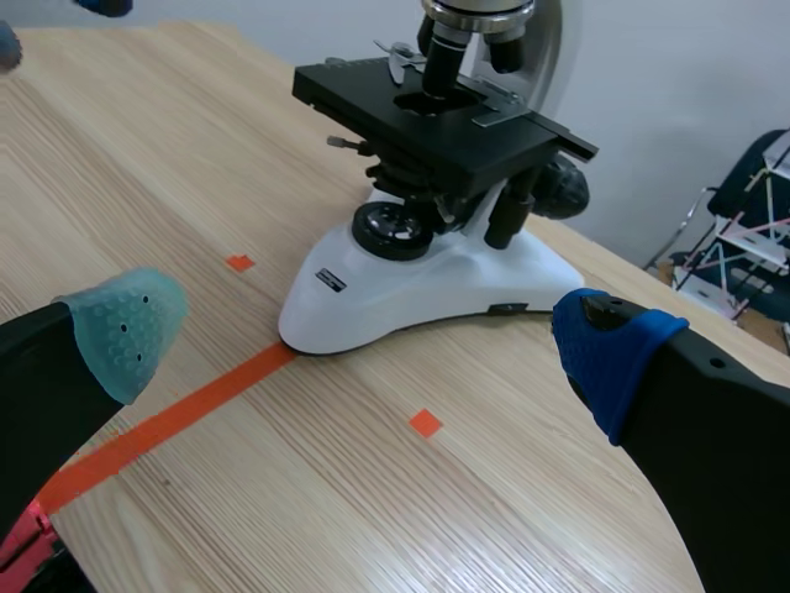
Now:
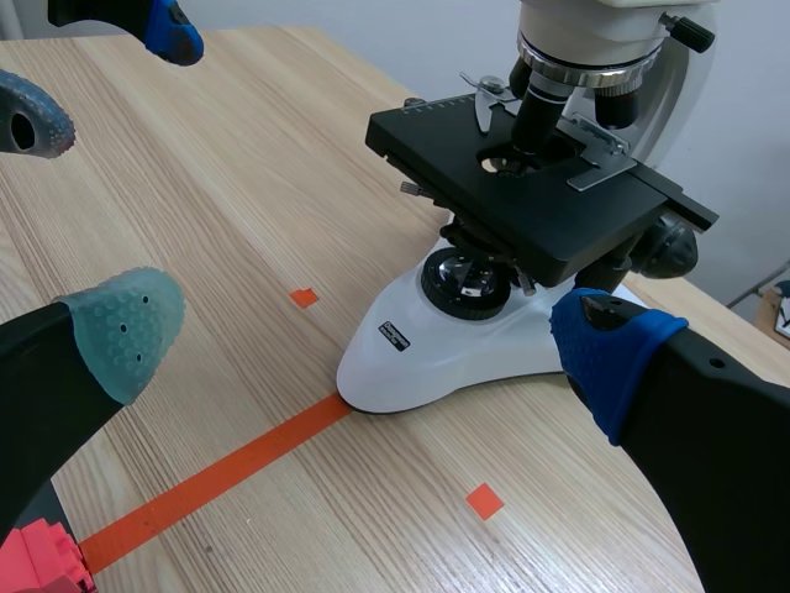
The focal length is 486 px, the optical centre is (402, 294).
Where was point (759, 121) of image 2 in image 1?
[641, 114]
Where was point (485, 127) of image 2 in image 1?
[399, 80]
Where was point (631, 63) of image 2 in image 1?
[514, 11]
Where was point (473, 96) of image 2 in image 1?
[386, 59]
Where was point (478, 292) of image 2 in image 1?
[404, 234]
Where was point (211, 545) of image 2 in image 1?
[169, 479]
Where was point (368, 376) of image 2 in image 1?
[309, 318]
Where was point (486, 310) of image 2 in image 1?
[413, 251]
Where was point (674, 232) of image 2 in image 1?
[568, 175]
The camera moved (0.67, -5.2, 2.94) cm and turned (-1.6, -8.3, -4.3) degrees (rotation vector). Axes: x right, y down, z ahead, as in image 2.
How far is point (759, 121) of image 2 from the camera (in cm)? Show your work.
Match in image 1: (641, 114)
Lens distortion: small
With the camera's turn undone = (641, 114) rotated by (1.6, 8.3, 4.3) degrees = (754, 104)
Shift in y = 104 - 121 = -17 px
Pixels from centre = 104 - 294 = -190 px
Depth = (focal length · move down - pixels from centre · move ahead) / shift = (486 · (-5.2) - (-190) · 2.94) / (-17) = (-2527.2 - (-558.6)) / (-17) = -1968.6 / (-17) = 115.8 cm
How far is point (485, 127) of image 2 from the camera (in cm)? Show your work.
Match in image 1: (399, 80)
Lens distortion: small
With the camera's turn undone = (399, 80) rotated by (1.6, 8.3, 4.3) degrees = (487, 64)
Shift in y = 64 - 127 = -63 px
Pixels from centre = 64 - 294 = -230 px
Depth = (focal length · move down - pixels from centre · move ahead) / shift = (486 · (-5.2) - (-230) · 2.94) / (-63) = (-2527.2 - (-676.2)) / (-63) = -1851 / (-63) = 29.4 cm
